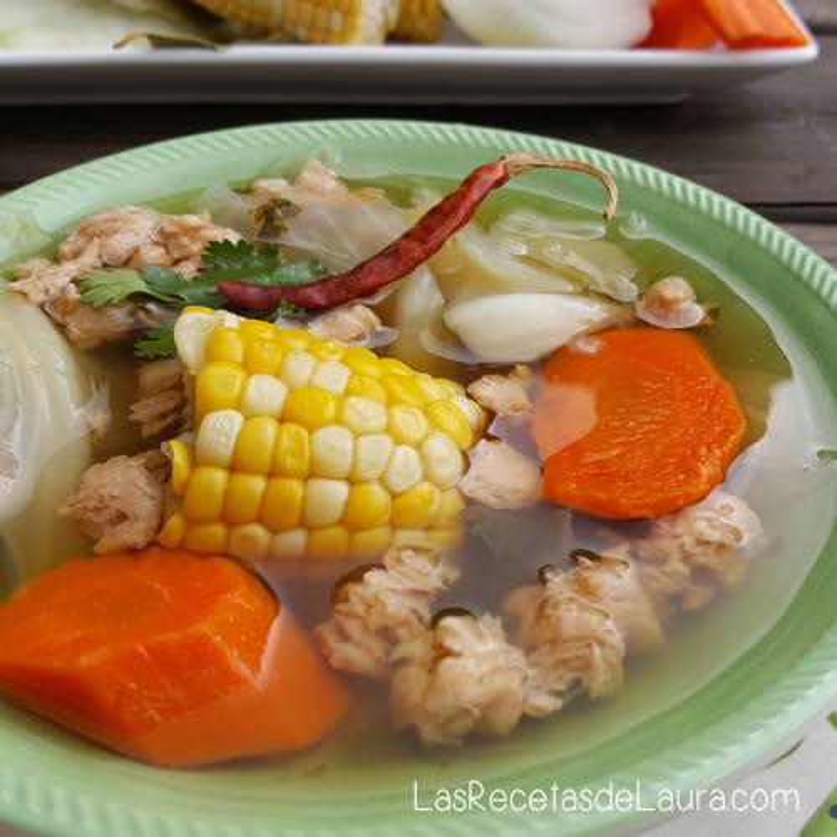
1. For this image, determine the depth of the carrot slice seen at [635, 424]. Answer in a sentence.
It's roughly 317 mm from the lens.
2. Depth reading at the dried red chili pepper? Tell me briefly.
Maybe 334 mm.
3. distance from camera to the corn kernel seen at [256, 444]? Tell me briefly.
Looks like 291 mm.
